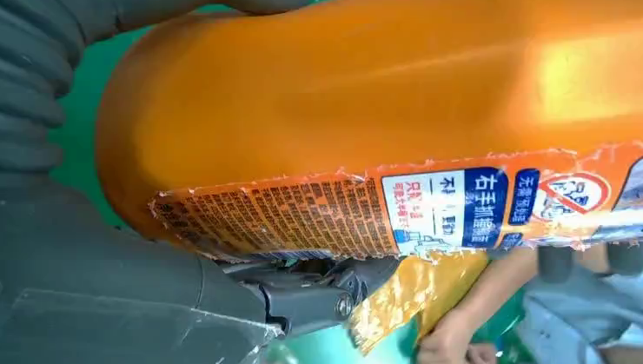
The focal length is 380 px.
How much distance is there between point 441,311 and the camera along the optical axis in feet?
1.914

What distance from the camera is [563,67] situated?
0.077m

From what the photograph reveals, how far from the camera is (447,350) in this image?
0.556m

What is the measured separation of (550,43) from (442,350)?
1.873 ft

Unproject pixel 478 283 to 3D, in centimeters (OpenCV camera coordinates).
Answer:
(24.7, 16.0, 59.3)

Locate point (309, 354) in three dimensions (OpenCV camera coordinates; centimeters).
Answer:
(-1.4, 19.8, 43.2)

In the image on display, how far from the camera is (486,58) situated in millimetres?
79

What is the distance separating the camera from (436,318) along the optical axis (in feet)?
1.910

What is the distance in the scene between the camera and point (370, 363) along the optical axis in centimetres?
53.6

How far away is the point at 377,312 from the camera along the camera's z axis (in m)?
0.463

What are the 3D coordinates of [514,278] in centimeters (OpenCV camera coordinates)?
(29.8, 14.9, 57.9)

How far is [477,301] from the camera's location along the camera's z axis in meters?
0.576

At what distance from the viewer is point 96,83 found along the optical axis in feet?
0.655
